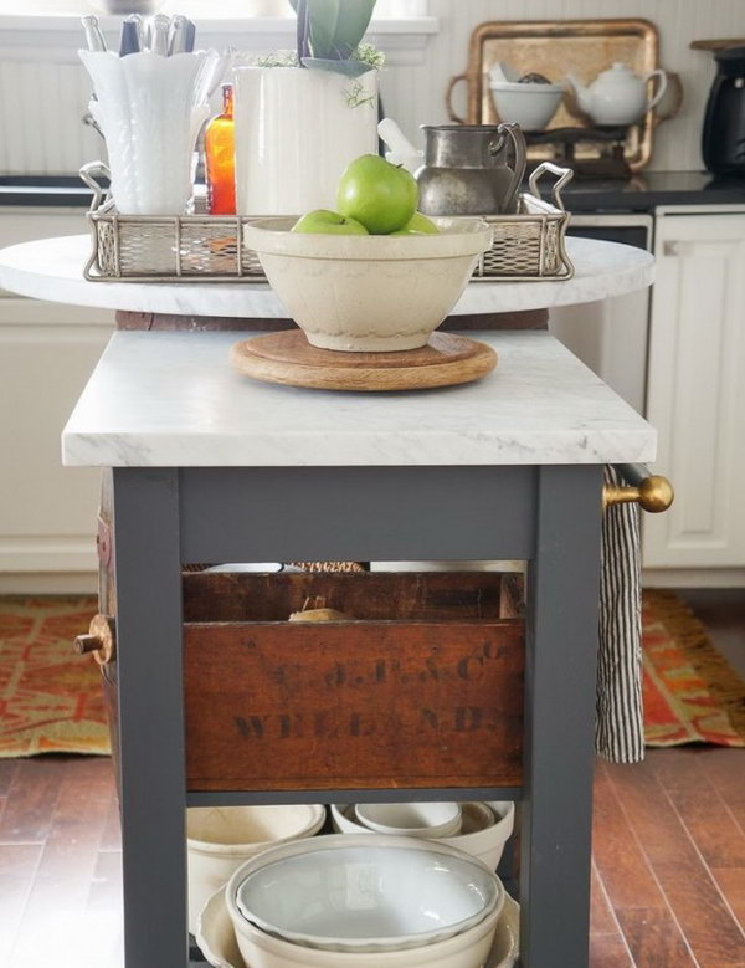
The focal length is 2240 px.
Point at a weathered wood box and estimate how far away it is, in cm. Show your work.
Location: (350, 682)
Edge pixels: (186, 680), (522, 685)
Apparent size = √((522 − 186)² + (685 − 680)²) = 336 px
Actual size ≈ 29.1 cm
Distance = focal length × actual size / apparent size = 2240 × 29.1 / 336 = 194.0 cm
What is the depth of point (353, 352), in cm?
200.9
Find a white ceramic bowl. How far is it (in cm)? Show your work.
Location: (323, 958)
Edge pixels: (231, 916), (494, 928)
Apparent size = √((494 − 231)² + (928 − 916)²) = 263 px
Actual size ≈ 24.1 cm
Distance = focal length × actual size / apparent size = 2240 × 24.1 / 263 = 205.3 cm
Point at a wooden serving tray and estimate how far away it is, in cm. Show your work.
Location: (363, 367)
Edge pixels: (234, 362), (494, 364)
Apparent size = √((494 − 234)² + (364 − 362)²) = 260 px
Actual size ≈ 23.1 cm
Distance = focal length × actual size / apparent size = 2240 × 23.1 / 260 = 199.0 cm
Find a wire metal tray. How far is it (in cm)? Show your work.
Location: (237, 262)
Edge pixels: (92, 247), (565, 232)
Apparent size = √((565 − 92)² + (247 − 232)²) = 473 px
Actual size ≈ 47.8 cm
Distance = focal length × actual size / apparent size = 2240 × 47.8 / 473 = 226.4 cm
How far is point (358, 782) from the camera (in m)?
1.95
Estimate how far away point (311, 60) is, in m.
2.25
